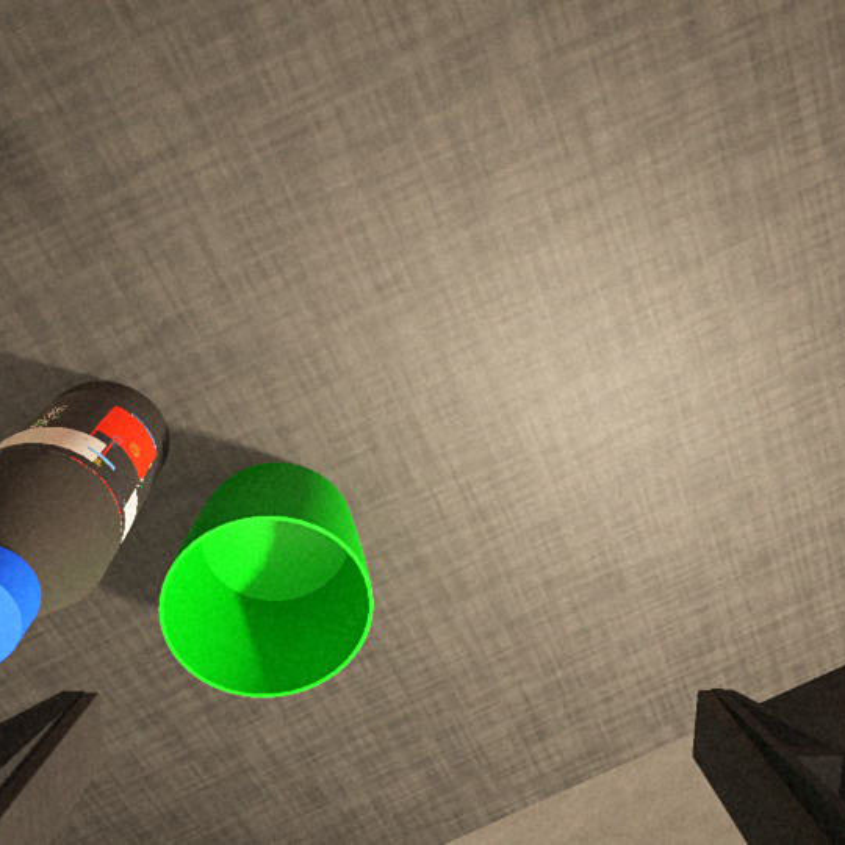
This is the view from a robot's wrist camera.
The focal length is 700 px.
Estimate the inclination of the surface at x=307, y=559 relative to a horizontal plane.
0 deg

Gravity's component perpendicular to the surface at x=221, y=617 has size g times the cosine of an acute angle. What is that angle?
85 deg

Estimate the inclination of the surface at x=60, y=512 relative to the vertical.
25 deg

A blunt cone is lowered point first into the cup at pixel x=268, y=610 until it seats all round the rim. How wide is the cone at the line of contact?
75 millimetres

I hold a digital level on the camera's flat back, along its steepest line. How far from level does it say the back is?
20 deg

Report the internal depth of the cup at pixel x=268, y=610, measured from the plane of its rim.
59 millimetres

